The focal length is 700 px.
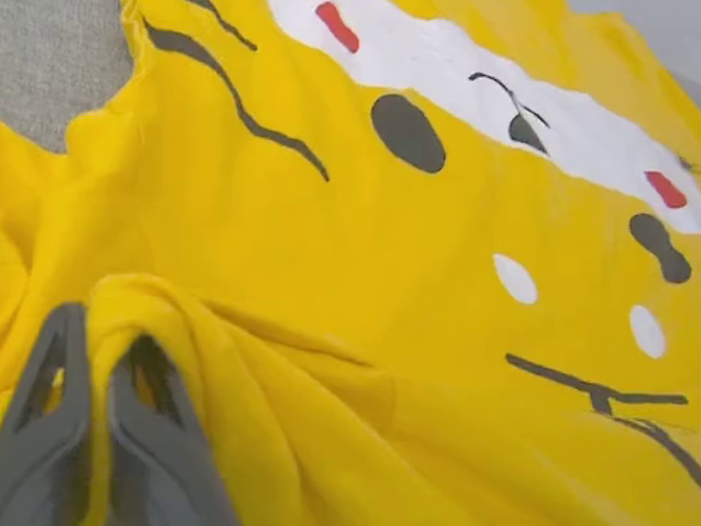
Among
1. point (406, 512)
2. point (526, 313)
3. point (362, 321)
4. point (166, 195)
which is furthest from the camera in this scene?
point (526, 313)

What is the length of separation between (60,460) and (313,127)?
0.568ft

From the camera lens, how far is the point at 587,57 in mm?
408

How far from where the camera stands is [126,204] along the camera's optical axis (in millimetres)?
152

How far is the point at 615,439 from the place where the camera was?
23.5 centimetres

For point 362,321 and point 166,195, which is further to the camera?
point 362,321

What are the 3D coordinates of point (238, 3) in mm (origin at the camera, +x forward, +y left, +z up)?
(243, 38, 92)

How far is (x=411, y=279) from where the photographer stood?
21.7cm

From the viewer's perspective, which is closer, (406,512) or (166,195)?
(406,512)

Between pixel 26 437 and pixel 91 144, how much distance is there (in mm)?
97

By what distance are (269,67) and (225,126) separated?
40mm

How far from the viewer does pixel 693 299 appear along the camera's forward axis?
12.40 inches

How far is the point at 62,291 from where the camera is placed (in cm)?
12.7

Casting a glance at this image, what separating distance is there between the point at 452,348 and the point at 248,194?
0.071m

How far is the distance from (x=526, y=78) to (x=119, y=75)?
0.691 ft

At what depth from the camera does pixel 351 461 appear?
0.119m

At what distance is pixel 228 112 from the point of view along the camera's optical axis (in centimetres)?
20.6

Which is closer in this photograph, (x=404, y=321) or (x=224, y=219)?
(x=224, y=219)

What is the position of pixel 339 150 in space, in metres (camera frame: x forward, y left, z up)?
(0.230, 0.004, 0.036)

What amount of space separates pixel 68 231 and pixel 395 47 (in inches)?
7.48

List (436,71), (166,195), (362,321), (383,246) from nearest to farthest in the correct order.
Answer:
(166,195) < (362,321) < (383,246) < (436,71)

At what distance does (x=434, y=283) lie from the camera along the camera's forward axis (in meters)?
0.223

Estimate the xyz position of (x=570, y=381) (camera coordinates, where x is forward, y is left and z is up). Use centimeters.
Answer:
(23.7, -6.2, -3.5)
